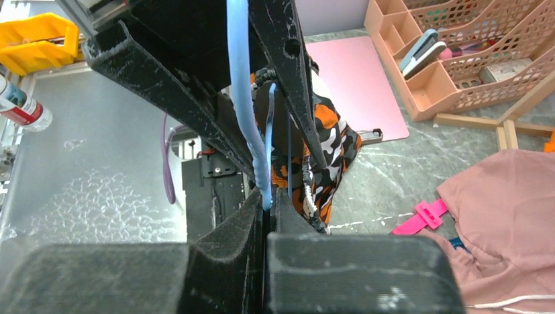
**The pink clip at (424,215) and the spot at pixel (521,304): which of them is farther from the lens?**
pink clip at (424,215)

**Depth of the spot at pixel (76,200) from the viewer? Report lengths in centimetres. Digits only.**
60.4

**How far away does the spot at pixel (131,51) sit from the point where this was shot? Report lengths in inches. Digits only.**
4.5

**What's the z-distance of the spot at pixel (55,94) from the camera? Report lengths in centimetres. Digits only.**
73.1

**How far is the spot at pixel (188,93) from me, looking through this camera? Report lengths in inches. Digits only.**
5.4

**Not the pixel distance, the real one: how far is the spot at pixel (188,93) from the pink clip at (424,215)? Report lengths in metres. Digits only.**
0.531

